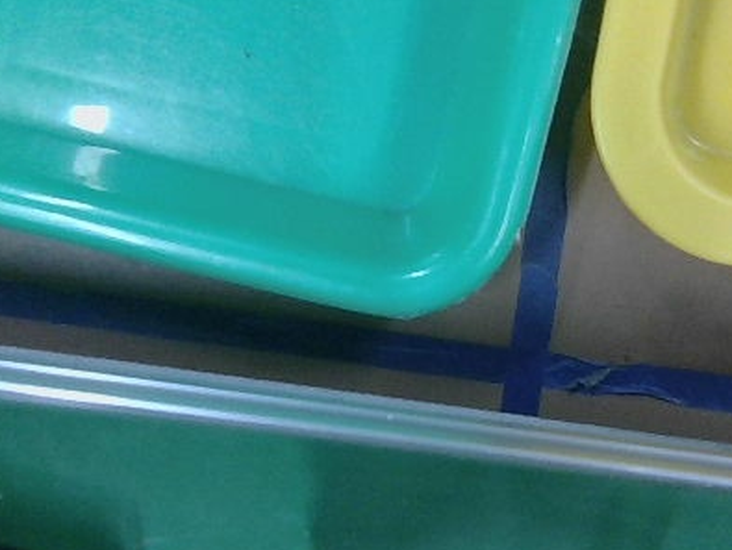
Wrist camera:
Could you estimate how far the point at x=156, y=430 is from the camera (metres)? 0.16 m
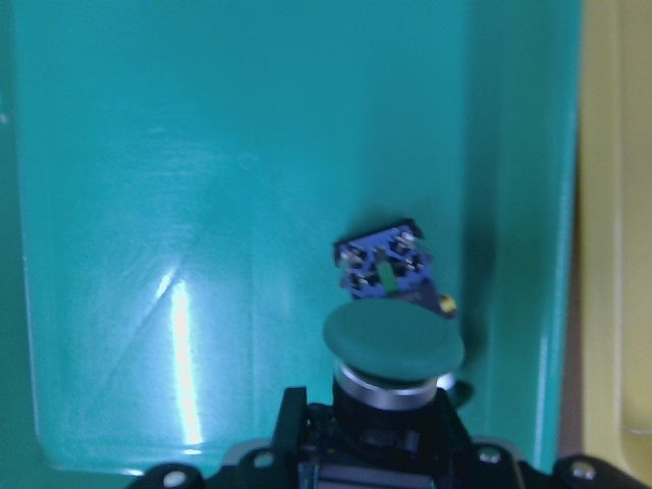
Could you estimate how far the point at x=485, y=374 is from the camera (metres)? 0.21 m
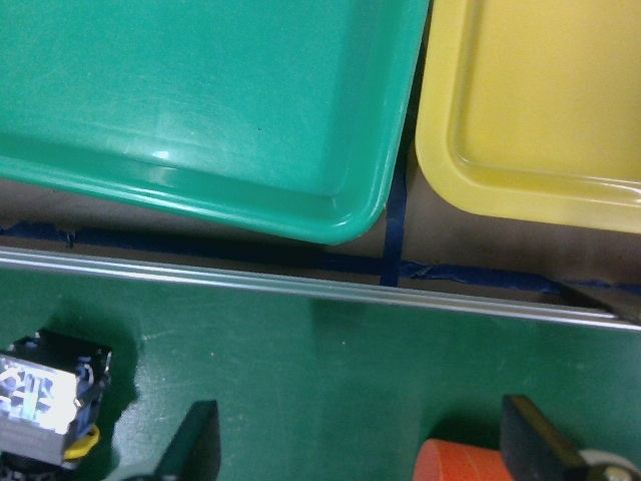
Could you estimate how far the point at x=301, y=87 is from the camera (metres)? 0.24 m
